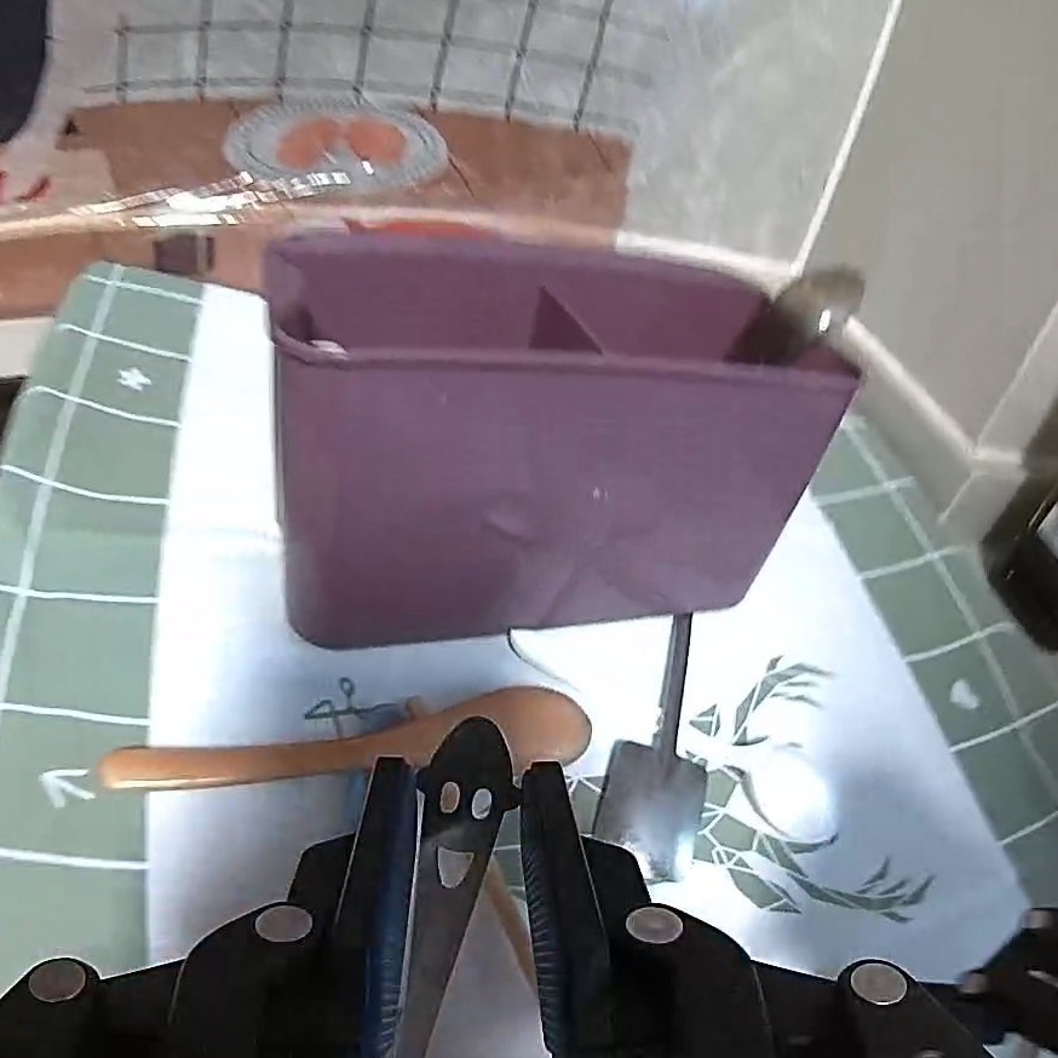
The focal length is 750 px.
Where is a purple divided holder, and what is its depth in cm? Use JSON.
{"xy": [534, 481], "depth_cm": 20.7}
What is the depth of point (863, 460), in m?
0.36
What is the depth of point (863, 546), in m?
0.33
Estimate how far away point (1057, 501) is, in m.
0.29
